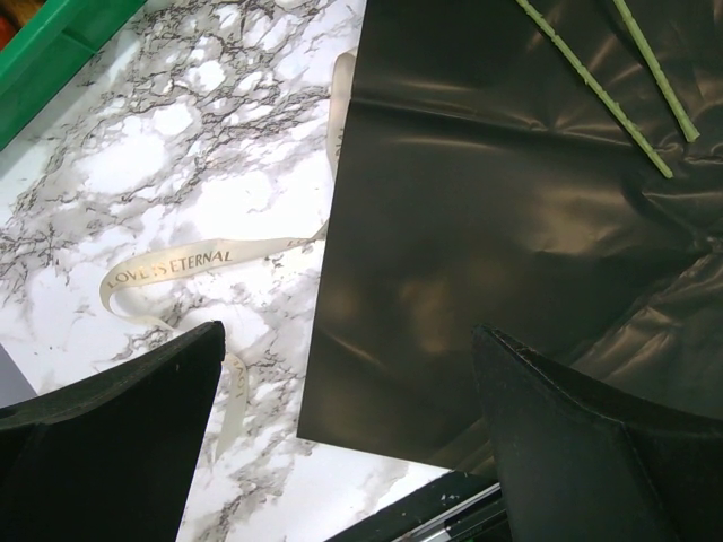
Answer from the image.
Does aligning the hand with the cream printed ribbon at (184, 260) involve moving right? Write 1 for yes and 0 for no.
0
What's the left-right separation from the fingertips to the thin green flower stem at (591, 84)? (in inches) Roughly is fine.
right: 6in
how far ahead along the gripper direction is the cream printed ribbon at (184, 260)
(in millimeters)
156mm
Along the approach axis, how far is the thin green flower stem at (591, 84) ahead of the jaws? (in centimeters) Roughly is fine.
21cm
